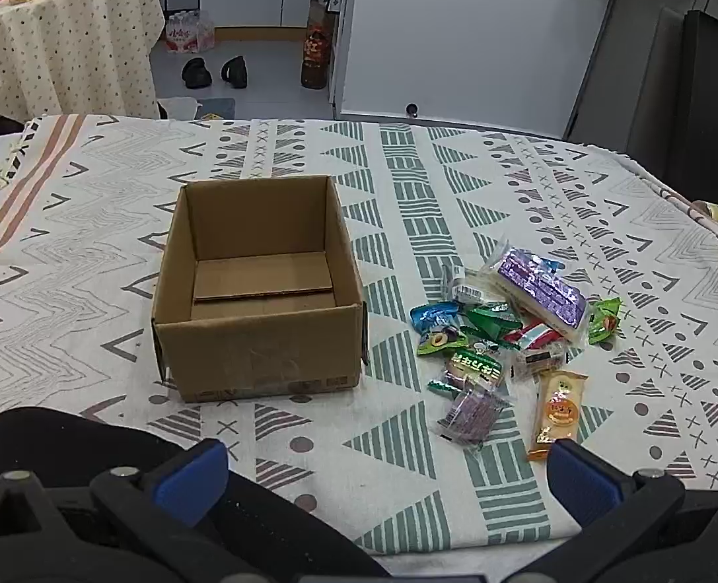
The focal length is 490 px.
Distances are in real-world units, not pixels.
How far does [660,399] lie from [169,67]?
2471 millimetres

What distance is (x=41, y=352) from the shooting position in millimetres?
398

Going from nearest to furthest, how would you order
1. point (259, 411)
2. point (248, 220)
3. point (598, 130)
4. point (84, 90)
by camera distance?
point (259, 411) < point (248, 220) < point (84, 90) < point (598, 130)

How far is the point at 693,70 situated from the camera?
686 mm

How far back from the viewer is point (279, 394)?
0.392 m

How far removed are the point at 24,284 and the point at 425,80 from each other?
4.979 ft

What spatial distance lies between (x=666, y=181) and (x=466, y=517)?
83.4 cm

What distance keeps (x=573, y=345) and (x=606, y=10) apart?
1.589 m

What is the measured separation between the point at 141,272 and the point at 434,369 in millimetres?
323

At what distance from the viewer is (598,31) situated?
1.476 meters

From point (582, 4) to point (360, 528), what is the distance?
5.912ft

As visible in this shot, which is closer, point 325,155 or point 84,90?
point 325,155

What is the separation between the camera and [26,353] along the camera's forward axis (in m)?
0.395

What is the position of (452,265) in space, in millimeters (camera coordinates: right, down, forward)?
(98, -28, 510)

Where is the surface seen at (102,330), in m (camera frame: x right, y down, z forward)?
(-0.248, 0.034, 0.427)

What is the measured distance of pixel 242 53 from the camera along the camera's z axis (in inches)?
91.33

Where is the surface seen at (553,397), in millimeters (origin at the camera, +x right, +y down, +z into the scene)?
(168, 91, 396)

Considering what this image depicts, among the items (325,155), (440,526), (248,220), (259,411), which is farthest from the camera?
(325,155)

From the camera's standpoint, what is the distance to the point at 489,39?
152.6 centimetres

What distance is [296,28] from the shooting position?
249.2cm

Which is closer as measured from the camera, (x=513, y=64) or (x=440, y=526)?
(x=440, y=526)

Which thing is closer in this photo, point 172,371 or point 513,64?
point 172,371

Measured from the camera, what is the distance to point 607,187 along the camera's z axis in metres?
0.722
